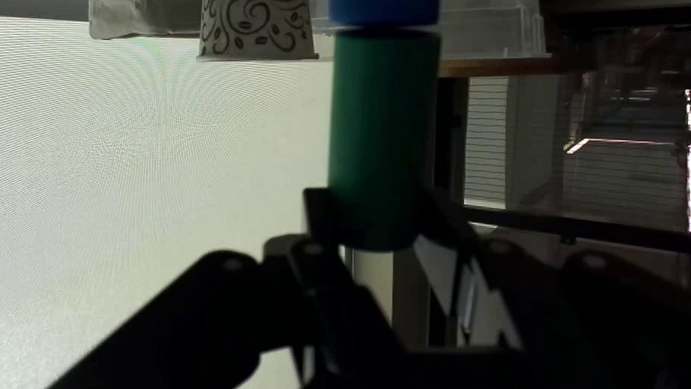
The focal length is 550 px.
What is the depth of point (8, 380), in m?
0.689
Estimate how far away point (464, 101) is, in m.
1.394
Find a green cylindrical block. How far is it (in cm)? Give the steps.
Location: (386, 59)
Edges: (375, 250), (388, 29)
Size in pixels = sqrt((388 - 375)^2 + (250 - 29)^2) = 221 px
Real size ≈ 5.9 cm
Depth = focal length * real size / size in pixels = 550 * 5.9 / 221 = 14.7 cm
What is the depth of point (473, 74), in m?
1.042
